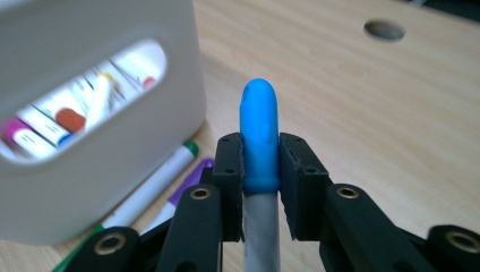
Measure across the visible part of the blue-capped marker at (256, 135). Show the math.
True span ≈ 1.5 cm
Opposite edges: (242, 135), (277, 135)
Apparent span = 277 - 242 = 35 px
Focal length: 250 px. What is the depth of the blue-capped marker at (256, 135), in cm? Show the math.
Distance from the camera = focal length × true span / apparent span = 250 × 1.5 / 35 = 10.7 cm
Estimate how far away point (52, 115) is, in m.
0.212
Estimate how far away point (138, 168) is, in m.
0.173
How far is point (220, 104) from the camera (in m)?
0.243
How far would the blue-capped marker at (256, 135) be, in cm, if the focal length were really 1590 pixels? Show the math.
Distance from the camera = focal length × true span / apparent span = 1590 × 1.5 / 35 = 68.1 cm
